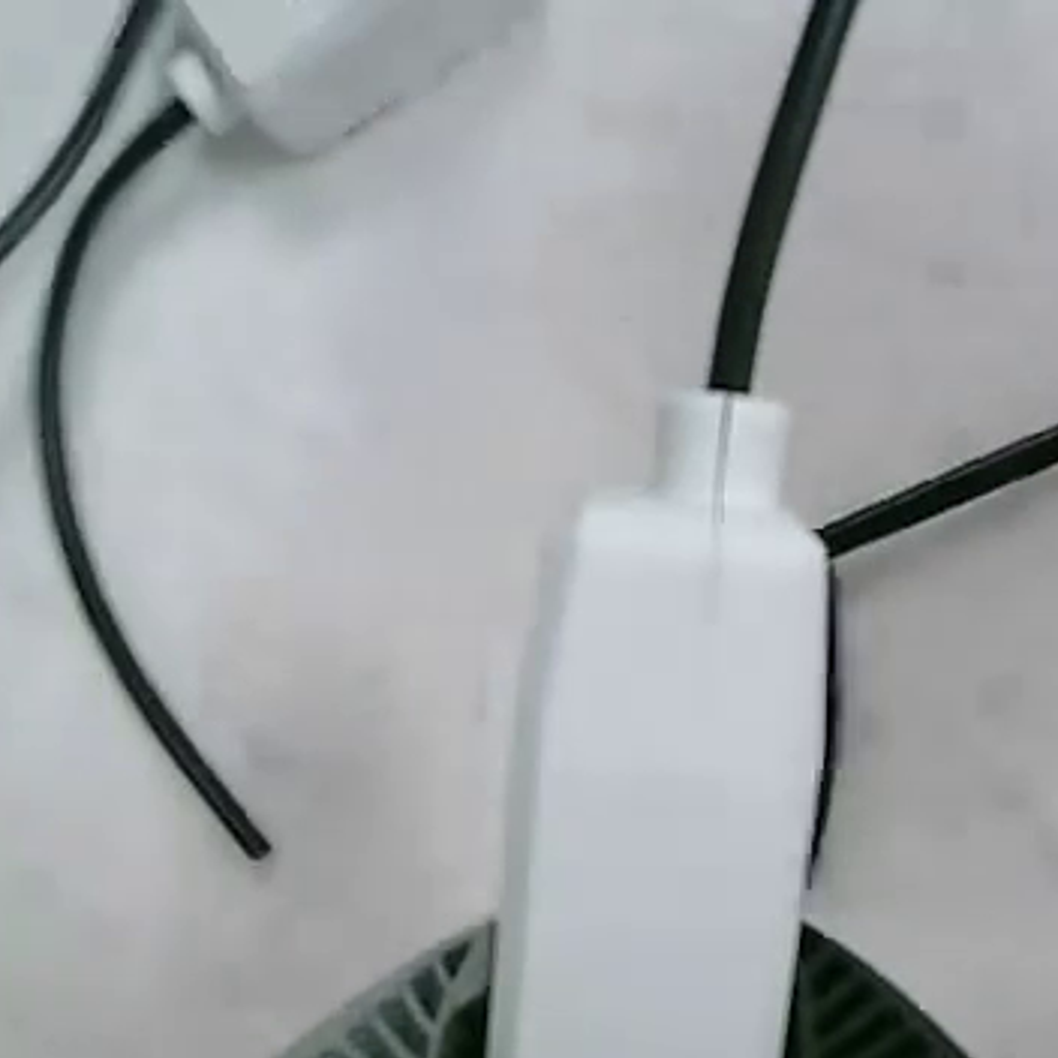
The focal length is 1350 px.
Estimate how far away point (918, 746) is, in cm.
19.0
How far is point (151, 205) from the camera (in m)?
0.213
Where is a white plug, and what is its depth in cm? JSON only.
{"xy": [668, 758], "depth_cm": 10.3}
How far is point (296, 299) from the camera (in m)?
0.209
